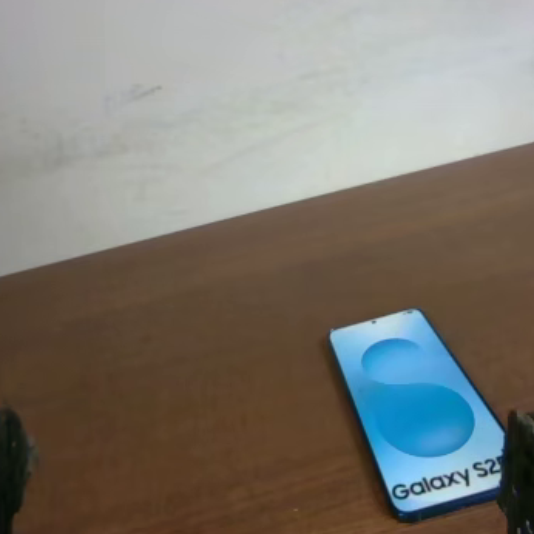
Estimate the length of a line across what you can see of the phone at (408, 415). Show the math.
Physical span: about 7.5 cm
Edges: (364, 432), (477, 391)
Span in the image = sqrt((477 - 364)^2 + (432 - 391)^2) = 120 px
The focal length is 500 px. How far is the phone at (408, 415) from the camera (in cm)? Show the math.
Depth = focal length * physical span / span in the image = 500 * 7.5 / 120 = 31.2 cm
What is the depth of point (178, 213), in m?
0.626
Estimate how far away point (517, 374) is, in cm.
32.2
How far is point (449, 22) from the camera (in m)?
0.559
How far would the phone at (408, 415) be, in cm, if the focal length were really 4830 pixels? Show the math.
Depth = focal length * physical span / span in the image = 4830 * 7.5 / 120 = 301.9 cm
